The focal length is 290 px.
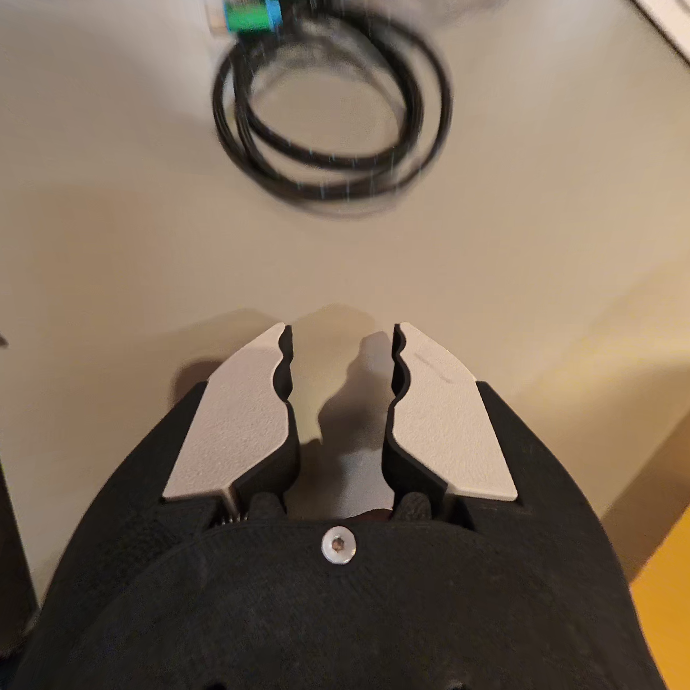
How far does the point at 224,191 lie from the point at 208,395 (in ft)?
0.458

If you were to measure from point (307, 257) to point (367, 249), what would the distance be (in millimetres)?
37

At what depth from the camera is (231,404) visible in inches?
3.29

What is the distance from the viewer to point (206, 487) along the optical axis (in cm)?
6.3

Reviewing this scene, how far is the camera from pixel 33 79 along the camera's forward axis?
17.3 cm

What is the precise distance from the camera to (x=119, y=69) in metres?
0.183

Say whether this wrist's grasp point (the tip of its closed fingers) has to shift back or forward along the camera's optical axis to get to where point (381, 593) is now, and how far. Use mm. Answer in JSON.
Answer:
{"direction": "back", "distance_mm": 100}

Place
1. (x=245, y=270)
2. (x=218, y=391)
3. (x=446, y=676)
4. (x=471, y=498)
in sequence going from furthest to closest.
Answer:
1. (x=245, y=270)
2. (x=218, y=391)
3. (x=471, y=498)
4. (x=446, y=676)

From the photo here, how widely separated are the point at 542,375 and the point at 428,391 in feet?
0.399

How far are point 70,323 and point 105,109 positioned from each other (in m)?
0.136

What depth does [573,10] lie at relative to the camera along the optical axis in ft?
0.868

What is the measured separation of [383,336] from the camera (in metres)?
0.163

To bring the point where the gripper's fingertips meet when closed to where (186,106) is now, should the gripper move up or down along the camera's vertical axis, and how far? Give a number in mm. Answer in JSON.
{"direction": "up", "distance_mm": 143}

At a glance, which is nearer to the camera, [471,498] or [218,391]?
[471,498]

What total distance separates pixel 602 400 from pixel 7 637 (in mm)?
298

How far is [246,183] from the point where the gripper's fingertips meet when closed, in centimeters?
11.1

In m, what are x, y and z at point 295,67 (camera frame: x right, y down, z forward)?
(-0.035, -0.195, 0.204)

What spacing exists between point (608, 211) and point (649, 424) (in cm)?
14.9

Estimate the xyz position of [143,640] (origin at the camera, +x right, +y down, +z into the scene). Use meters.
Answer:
(-0.028, 0.041, 0.040)

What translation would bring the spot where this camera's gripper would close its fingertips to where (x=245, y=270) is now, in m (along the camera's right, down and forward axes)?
(-0.055, -0.034, 0.017)

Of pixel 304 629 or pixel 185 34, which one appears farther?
pixel 185 34

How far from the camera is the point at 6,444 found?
126 mm

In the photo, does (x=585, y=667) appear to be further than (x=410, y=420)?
No

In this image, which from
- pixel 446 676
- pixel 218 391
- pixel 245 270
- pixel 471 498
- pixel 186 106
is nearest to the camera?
pixel 446 676

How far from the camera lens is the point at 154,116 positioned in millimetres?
178

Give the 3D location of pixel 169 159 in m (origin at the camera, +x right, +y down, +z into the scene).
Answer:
(-0.105, -0.110, 0.172)

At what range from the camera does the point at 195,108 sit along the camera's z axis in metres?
0.184
